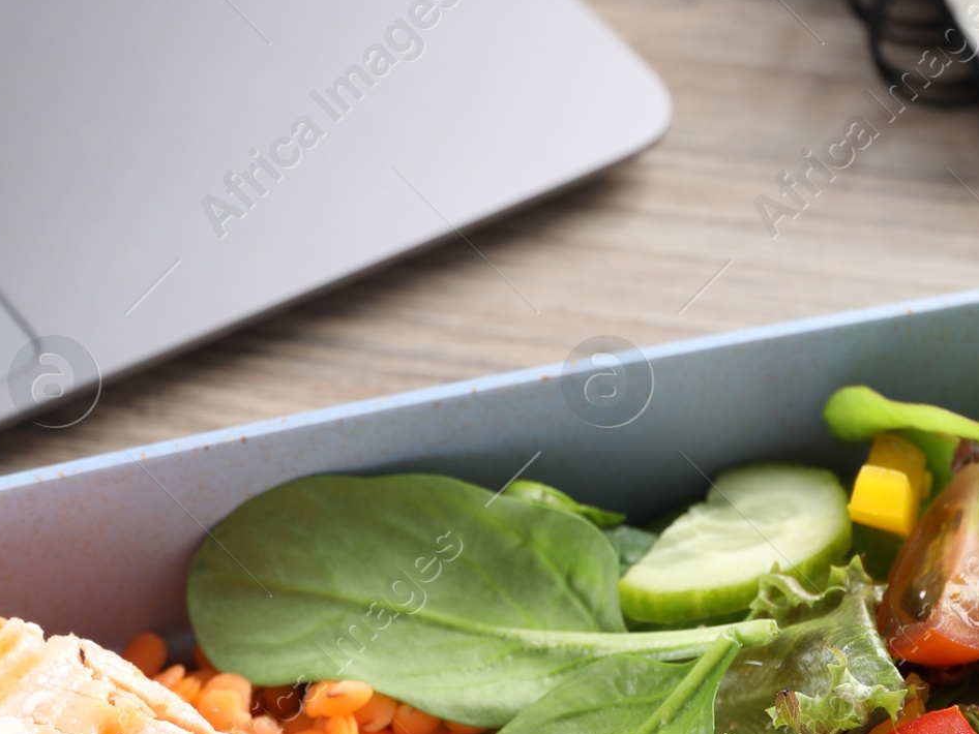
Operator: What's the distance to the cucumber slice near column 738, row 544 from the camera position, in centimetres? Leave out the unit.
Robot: 39.3
